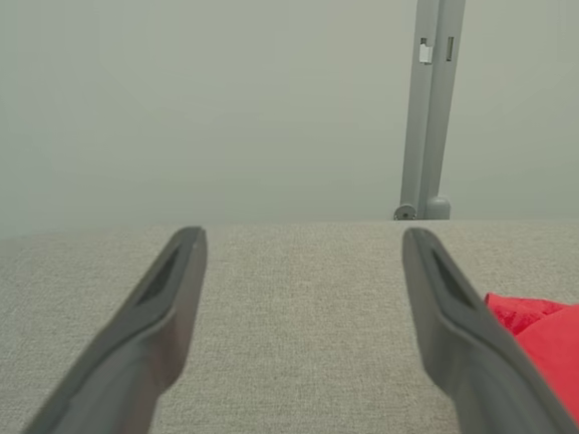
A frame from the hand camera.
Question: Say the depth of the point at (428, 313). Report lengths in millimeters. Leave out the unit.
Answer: 86

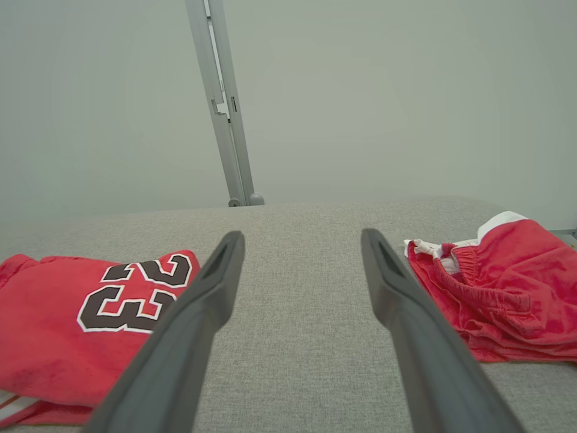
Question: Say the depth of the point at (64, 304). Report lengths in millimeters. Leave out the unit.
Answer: 254

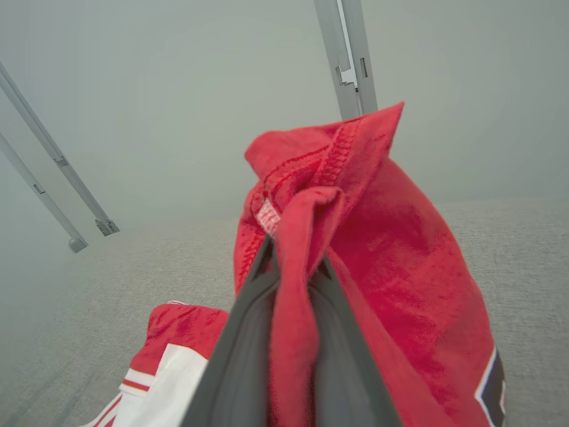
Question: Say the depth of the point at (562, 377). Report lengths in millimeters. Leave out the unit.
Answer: 159

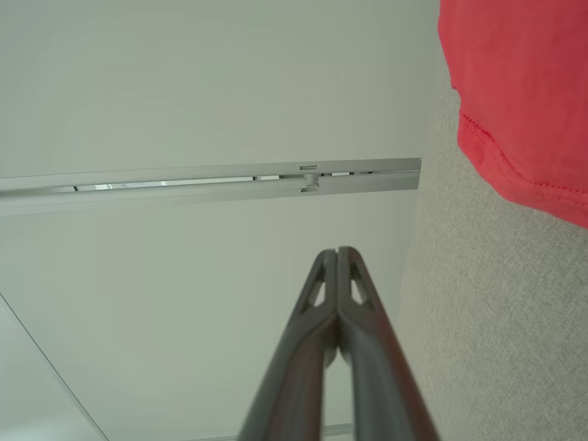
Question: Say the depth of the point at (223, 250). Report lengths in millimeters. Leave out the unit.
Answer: 857

